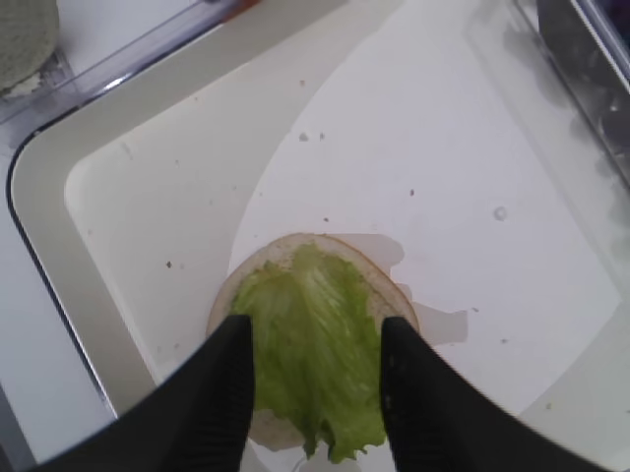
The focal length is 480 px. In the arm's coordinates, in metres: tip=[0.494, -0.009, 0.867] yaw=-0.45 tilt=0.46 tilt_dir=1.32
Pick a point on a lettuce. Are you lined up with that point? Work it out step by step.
Lettuce: at (313, 366)
Going straight down, the gripper lands at: (331, 297)
Error right in the image: about -0.006 m
Error up in the image: about -0.025 m
Image right, in the arm's axes = (cos(yaw), sin(yaw)) = (cos(-0.45), sin(-0.45)) = (0.900, -0.435)
Image up, in the arm's axes = (-sin(yaw), cos(yaw)) = (0.435, 0.900)
Move = error right * image right + error up * image up = -0.006 * (0.900, -0.435) + (-0.025) * (0.435, 0.900) = (-0.016, -0.020) m
Target = tip + move = (0.494, -0.009) + (-0.016, -0.020) = (0.478, -0.029) m
Length of the move = sqrt((-0.016)^2 + (-0.020)^2) = 0.026 m
Lined up (within 0.02 m)? 0.026 >= 0.02, so no
